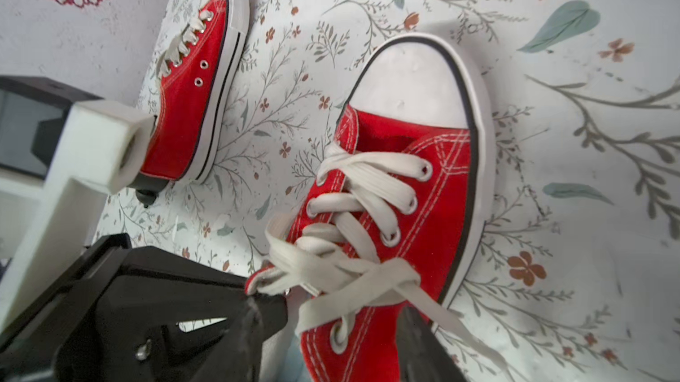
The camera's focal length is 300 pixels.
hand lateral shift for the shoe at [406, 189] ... Right by 3.3 cm.
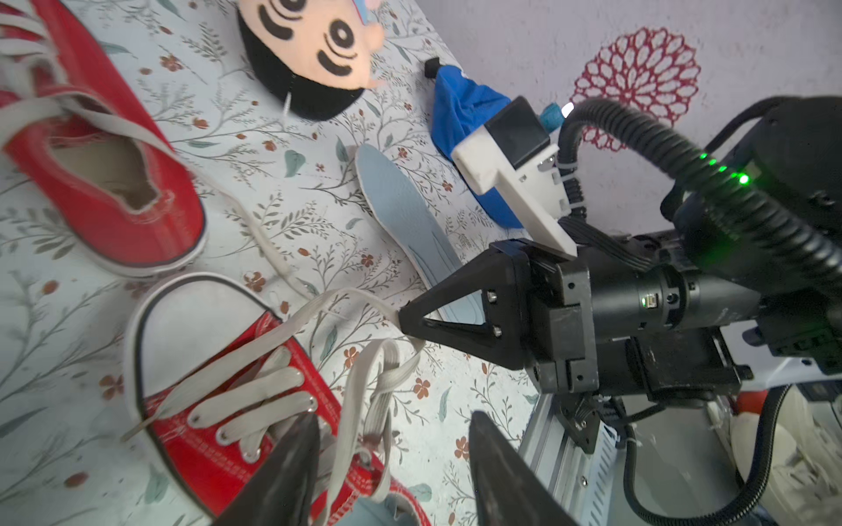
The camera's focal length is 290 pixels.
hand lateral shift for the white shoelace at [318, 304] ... Left by 6.0 cm.
